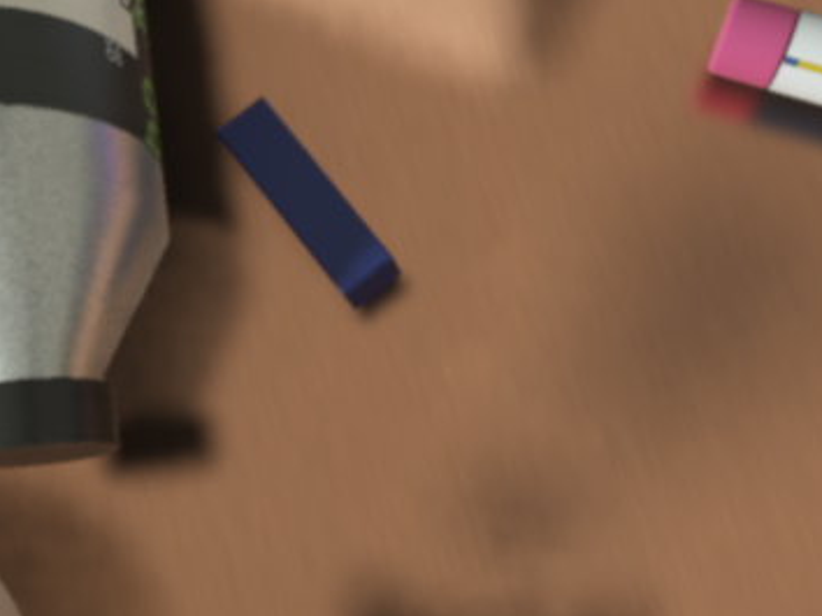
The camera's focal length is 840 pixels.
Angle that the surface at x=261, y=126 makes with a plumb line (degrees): 90 degrees
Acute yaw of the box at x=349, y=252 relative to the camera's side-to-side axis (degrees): 52 degrees
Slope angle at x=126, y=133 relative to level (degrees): 74 degrees
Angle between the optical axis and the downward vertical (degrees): 16 degrees
